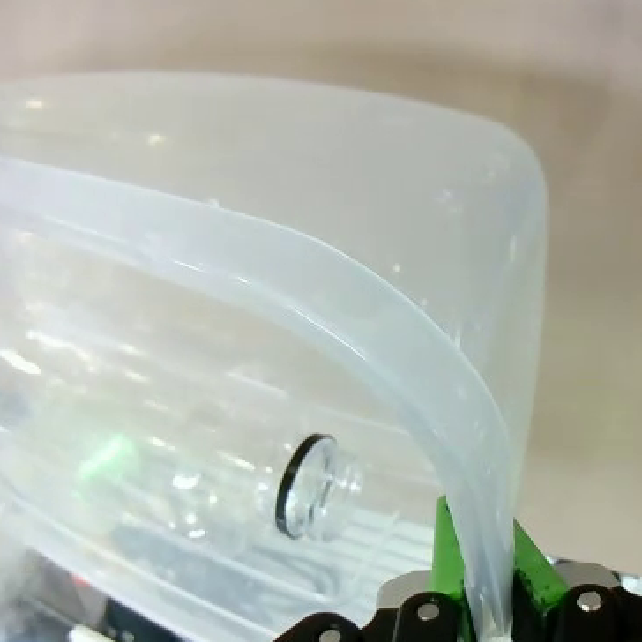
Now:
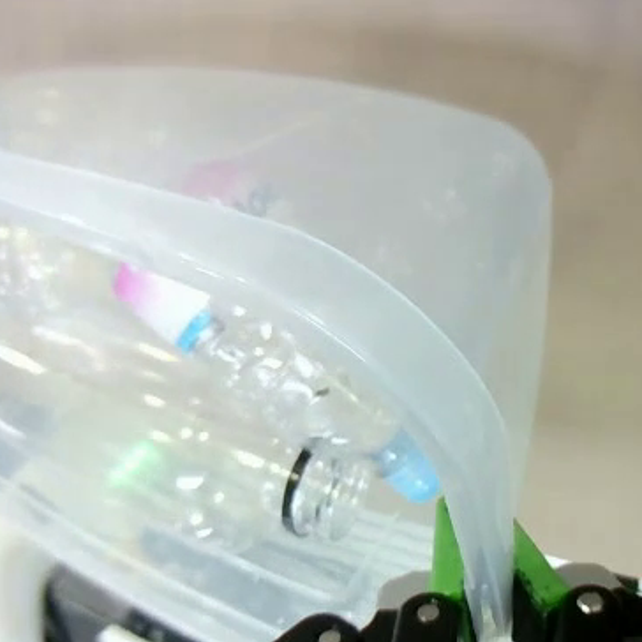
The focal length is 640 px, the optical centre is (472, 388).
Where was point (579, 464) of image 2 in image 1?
[564, 451]
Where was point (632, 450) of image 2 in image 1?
[619, 436]
